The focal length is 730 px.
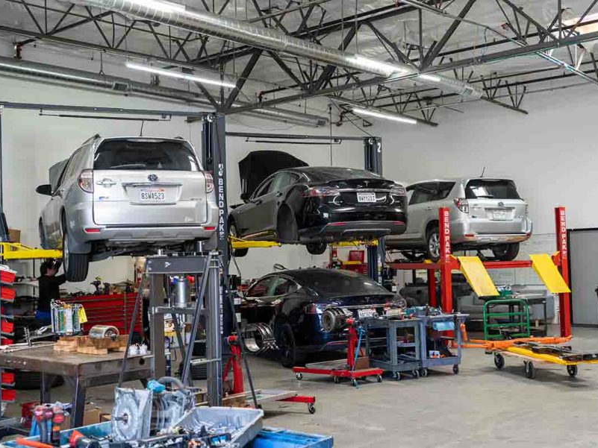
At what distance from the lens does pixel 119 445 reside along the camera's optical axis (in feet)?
11.2

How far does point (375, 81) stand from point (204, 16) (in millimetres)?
5468

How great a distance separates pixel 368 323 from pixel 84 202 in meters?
3.86

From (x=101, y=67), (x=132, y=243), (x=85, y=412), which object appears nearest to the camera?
(x=85, y=412)

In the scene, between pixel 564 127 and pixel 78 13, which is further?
pixel 564 127

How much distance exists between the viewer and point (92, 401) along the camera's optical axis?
8.43 metres

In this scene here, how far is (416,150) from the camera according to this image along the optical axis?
20.8 m

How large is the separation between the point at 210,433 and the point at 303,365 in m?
6.96

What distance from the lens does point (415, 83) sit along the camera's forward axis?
16402mm

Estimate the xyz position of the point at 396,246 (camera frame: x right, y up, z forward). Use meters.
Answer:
(1.83, -0.42, 13.70)

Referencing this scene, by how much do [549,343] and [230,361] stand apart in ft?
18.1

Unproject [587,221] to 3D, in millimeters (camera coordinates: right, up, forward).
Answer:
(6827, 53, 17120)

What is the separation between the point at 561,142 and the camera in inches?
699

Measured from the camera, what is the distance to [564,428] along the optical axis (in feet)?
20.9

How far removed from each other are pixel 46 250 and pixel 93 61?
7.81 metres

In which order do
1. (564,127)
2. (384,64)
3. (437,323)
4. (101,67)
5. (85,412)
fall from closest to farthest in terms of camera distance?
1. (85,412)
2. (437,323)
3. (384,64)
4. (101,67)
5. (564,127)

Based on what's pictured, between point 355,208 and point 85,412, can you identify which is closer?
point 85,412

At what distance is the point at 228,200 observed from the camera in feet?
58.9

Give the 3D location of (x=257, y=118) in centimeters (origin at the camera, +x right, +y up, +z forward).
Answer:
(-107, 271, 1860)

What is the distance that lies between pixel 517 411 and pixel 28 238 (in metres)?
10.2

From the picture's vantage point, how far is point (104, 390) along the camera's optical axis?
368 inches

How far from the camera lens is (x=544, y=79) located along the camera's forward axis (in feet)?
57.1

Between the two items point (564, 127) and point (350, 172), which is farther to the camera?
point (564, 127)
